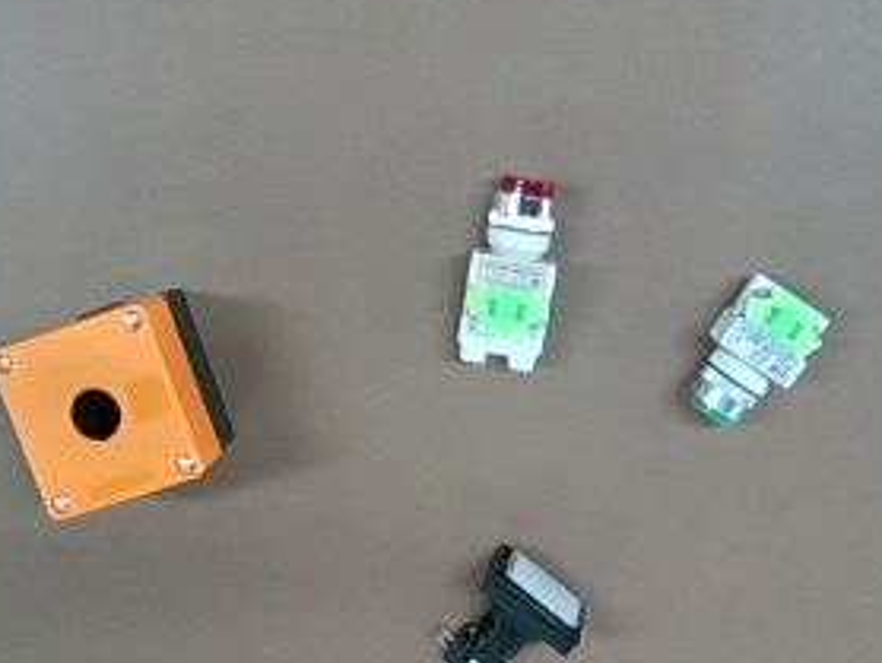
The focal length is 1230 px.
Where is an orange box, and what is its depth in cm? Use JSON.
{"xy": [115, 407], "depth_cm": 52.5}
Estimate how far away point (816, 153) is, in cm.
53.8
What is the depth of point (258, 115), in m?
0.549
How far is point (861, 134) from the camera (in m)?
0.536
